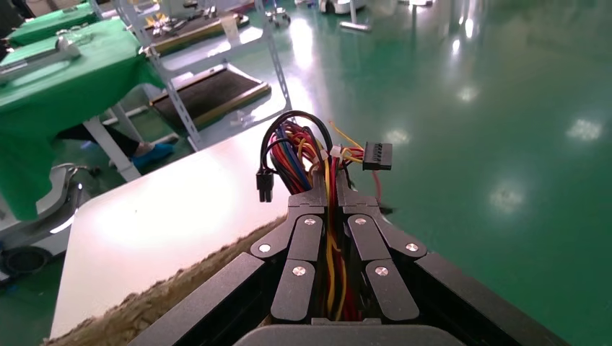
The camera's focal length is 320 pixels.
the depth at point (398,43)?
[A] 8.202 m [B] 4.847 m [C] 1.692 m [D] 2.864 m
D
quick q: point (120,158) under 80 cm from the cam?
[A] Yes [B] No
B
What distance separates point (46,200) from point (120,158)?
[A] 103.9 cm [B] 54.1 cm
B
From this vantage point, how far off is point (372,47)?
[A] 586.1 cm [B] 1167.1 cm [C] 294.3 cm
C
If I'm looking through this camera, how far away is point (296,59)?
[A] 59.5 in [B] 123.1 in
B
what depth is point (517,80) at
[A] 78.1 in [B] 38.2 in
A
